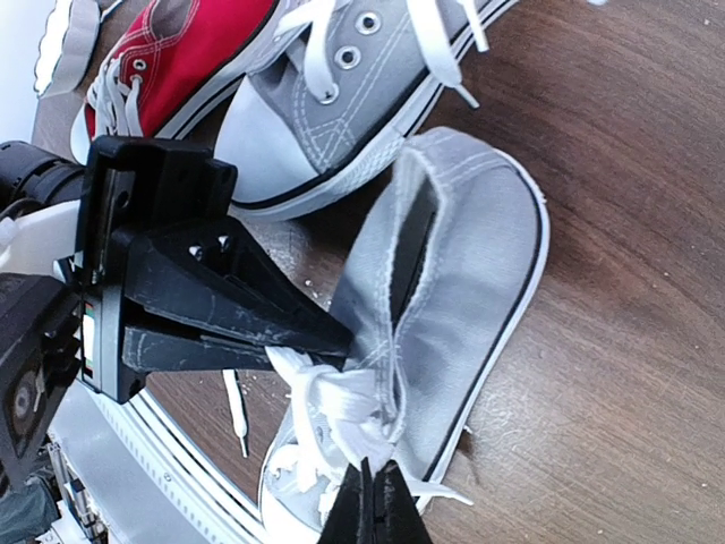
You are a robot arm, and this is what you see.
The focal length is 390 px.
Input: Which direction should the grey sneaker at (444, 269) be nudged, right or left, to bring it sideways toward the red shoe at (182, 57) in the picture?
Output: Left
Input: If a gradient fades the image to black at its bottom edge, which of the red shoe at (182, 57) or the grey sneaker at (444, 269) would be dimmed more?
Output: The grey sneaker
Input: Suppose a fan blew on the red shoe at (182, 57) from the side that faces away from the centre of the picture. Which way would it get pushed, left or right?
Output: Right
